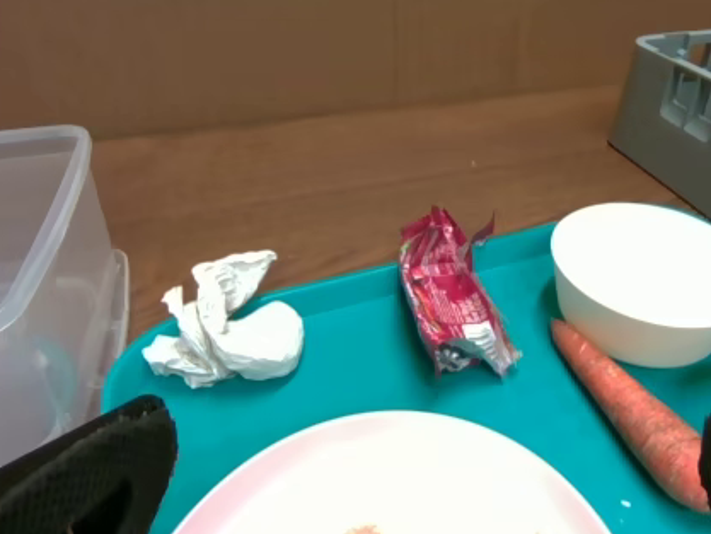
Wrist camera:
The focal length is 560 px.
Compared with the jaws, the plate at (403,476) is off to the left.
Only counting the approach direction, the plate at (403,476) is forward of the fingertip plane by 104 mm.
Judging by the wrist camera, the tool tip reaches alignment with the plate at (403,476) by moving down.
